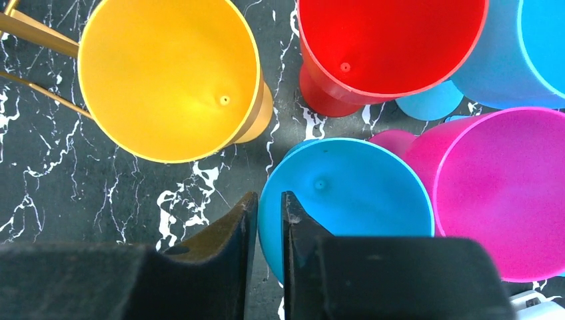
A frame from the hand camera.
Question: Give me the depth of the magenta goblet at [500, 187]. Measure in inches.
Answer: Roughly 7.6 inches.

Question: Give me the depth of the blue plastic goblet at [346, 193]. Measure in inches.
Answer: Roughly 7.9 inches.

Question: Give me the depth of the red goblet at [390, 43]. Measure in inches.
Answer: Roughly 7.6 inches.

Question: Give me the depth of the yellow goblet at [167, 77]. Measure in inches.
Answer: Roughly 7.3 inches.

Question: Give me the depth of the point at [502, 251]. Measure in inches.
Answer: Roughly 6.4 inches.

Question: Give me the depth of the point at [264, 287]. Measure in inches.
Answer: Roughly 12.2 inches.

